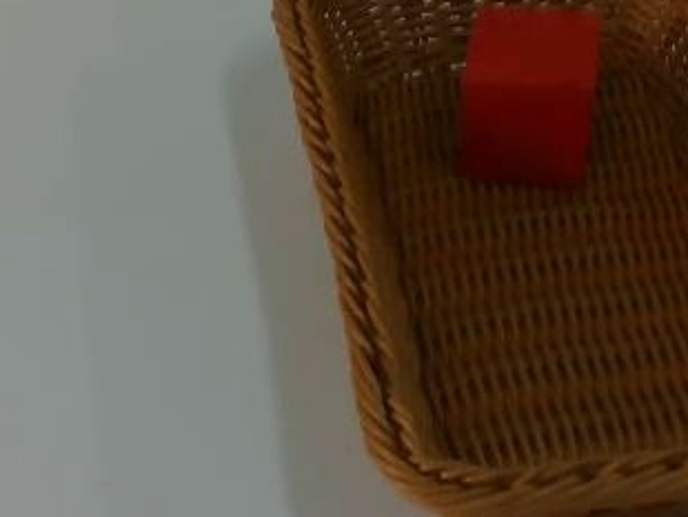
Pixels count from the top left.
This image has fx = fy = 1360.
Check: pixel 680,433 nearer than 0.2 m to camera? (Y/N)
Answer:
N
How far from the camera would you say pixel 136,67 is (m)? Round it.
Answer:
approx. 0.65 m
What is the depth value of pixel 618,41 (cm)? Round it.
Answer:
approx. 62 cm
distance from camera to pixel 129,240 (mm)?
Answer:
approx. 568 mm
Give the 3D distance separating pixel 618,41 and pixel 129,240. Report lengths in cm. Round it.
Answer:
approx. 23 cm
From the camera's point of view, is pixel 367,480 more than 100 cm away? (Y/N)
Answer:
N
